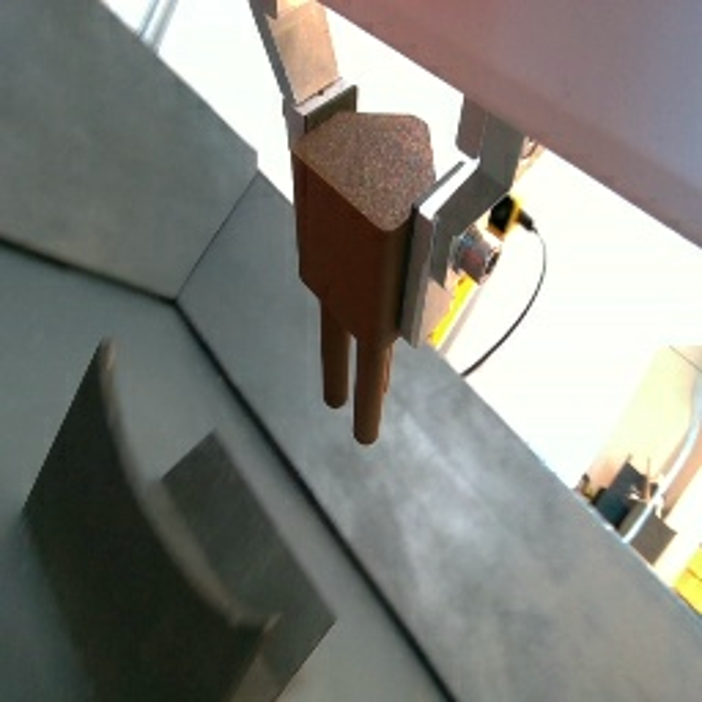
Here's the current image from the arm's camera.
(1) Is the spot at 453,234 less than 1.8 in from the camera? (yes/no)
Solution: no
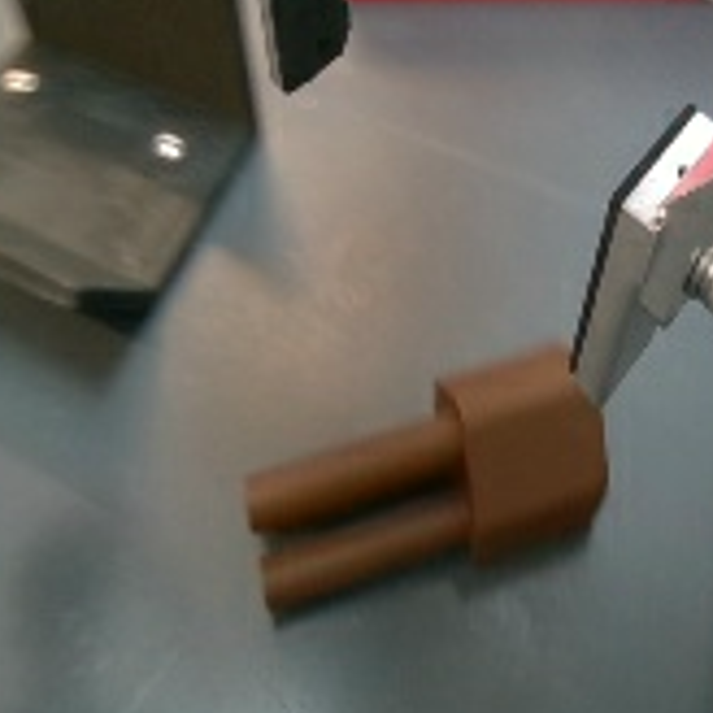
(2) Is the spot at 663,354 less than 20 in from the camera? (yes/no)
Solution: yes
